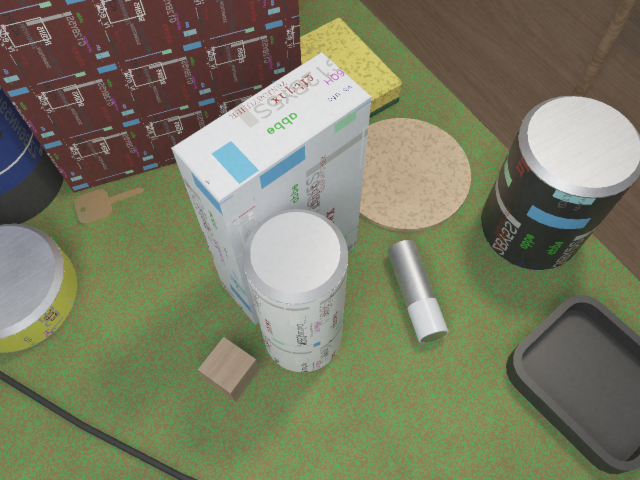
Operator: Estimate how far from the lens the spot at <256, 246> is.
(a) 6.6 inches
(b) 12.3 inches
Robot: b
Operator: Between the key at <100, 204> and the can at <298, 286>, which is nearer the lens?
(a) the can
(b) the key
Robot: a
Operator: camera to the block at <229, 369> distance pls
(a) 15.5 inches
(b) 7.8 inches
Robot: a
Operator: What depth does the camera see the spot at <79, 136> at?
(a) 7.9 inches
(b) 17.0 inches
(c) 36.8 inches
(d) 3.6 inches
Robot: b
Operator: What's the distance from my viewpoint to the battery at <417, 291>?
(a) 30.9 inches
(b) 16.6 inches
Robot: b
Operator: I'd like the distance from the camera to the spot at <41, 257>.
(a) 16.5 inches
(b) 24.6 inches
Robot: a
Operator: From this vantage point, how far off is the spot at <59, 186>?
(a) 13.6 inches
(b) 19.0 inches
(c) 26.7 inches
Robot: b
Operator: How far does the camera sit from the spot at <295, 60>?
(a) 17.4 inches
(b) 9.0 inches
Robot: a
